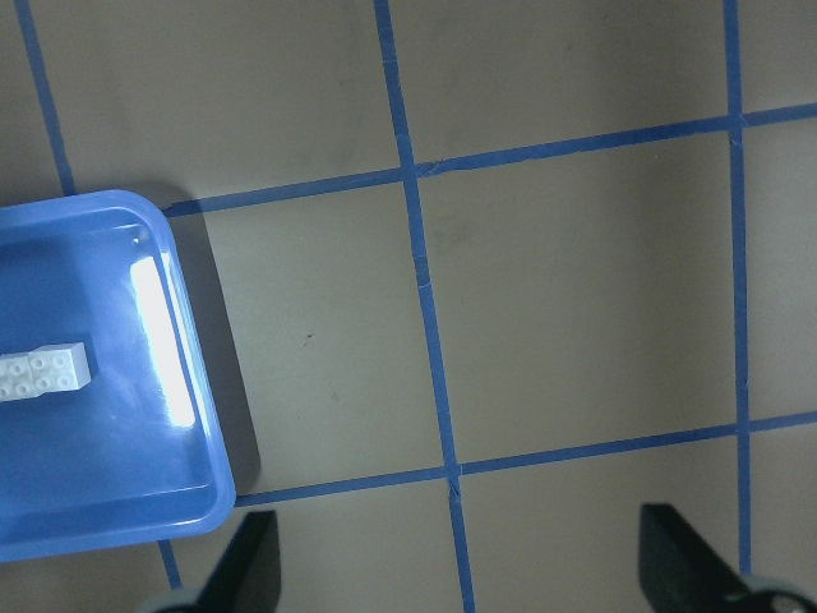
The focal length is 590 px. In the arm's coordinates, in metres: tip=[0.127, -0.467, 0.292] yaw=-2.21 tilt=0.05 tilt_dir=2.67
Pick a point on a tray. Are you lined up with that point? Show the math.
Tray: at (211, 473)
Going straight down, the gripper lands at: (424, 319)
Gap right in the picture ≈ -0.175 m
Gap up in the picture ≈ -0.123 m
Picture right, in the arm's axes = (cos(yaw), sin(yaw)) = (cos(-2.21), sin(-2.21)) = (-0.597, -0.803)
Picture up, in the arm's axes = (-sin(yaw), cos(yaw)) = (0.803, -0.597)
Move = gap right · picture right + gap up · picture up = -0.175 · (-0.597, -0.803) + (-0.123) · (0.803, -0.597) = (0.006, 0.214) m
Goal = tip + move = (0.127, -0.467) + (0.006, 0.214) = (0.133, -0.253) m
Distance to move = √(0.006² + 0.214²) = 0.214 m
Lined up (within 0.02 m)? 0.214 ≥ 0.02, so no
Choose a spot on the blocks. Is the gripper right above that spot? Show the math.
Blocks: at (46, 369)
Going straight down, the gripper lands at: (424, 319)
Gap right in the picture ≈ -0.281 m
Gap up in the picture ≈ -0.026 m
Picture right, in the arm's axes = (cos(yaw), sin(yaw)) = (cos(-2.21), sin(-2.21)) = (-0.597, -0.803)
Picture up, in the arm's axes = (-sin(yaw), cos(yaw)) = (0.803, -0.597)
Move = gap right · picture right + gap up · picture up = -0.281 · (-0.597, -0.803) + (-0.026) · (0.803, -0.597) = (0.147, 0.241) m
Goal = tip + move = (0.127, -0.467) + (0.147, 0.241) = (0.274, -0.226) m
Distance to move = √(0.147² + 0.241²) = 0.282 m
Lined up (within 0.02 m)? 0.282 ≥ 0.02, so no
